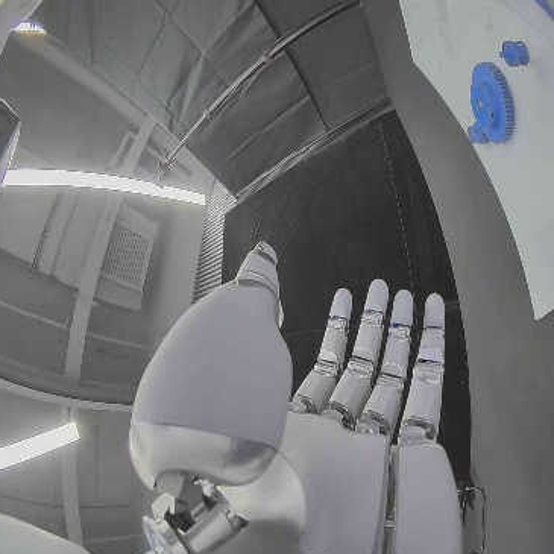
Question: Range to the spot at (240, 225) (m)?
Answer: 1.253

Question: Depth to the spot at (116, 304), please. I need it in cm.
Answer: 156.7

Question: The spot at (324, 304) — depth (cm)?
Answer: 76.8

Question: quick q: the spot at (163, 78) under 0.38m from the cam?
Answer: No

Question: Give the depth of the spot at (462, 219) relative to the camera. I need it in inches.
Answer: 9.9

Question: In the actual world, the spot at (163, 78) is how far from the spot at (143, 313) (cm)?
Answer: 161.6

